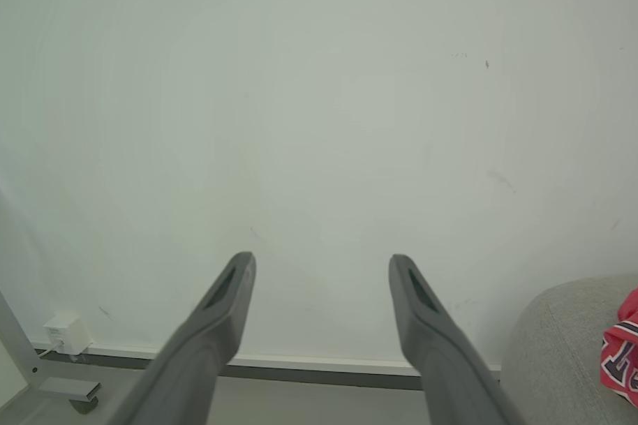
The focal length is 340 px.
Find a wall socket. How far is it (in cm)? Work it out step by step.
Position in the image: (65, 329)
Opposite edges: (57, 315), (77, 354)
Apparent span = sqrt((77 - 57)^2 + (354 - 315)^2) = 44 px
Real span ≈ 11.8 cm
Depth = focal length * real span / apparent span = 340 * 11.8 / 44 = 91.2 cm
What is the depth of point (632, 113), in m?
0.425
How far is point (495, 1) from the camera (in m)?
0.415
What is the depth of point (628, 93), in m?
0.417
